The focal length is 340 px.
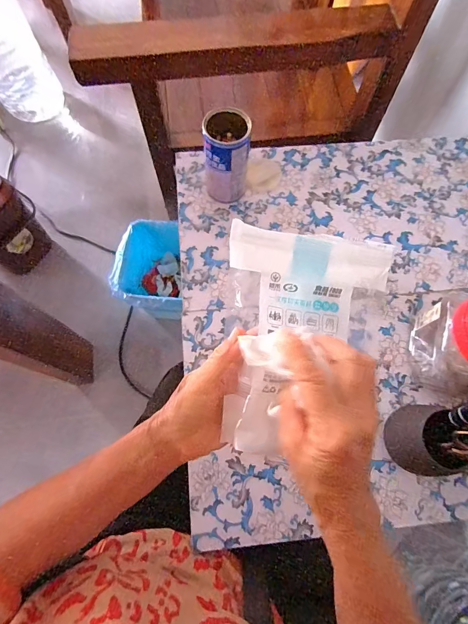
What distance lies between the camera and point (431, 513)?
40.7cm

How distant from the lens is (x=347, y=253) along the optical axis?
315 millimetres

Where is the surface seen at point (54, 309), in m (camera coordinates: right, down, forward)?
(-0.630, -0.008, 1.192)

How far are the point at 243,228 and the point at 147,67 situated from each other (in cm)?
49.4

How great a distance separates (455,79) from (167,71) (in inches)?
24.25

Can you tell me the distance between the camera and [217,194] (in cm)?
53.6

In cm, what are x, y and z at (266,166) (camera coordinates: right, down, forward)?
(5.6, -25.0, 58.4)

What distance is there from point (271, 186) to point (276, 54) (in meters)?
0.265

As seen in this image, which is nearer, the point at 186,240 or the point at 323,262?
the point at 323,262

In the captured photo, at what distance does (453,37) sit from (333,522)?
3.163 feet

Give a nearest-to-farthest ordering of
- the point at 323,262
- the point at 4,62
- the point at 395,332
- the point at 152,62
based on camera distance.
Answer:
the point at 323,262, the point at 395,332, the point at 152,62, the point at 4,62

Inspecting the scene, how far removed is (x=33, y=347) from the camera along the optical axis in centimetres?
92.1

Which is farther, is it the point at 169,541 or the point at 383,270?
the point at 169,541

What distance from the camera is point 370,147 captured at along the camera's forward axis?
1.982 ft

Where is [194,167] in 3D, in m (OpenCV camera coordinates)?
(-0.067, -0.246, 0.579)

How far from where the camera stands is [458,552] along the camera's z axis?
86.5 cm

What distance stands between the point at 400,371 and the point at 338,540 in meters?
0.289

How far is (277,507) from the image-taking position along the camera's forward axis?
16.03 inches

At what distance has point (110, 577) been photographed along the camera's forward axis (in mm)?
282

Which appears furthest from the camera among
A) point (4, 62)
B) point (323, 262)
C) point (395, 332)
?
point (4, 62)

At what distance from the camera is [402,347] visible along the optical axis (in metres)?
0.476

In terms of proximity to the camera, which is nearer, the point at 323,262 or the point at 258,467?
the point at 323,262

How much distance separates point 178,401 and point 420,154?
60.1cm
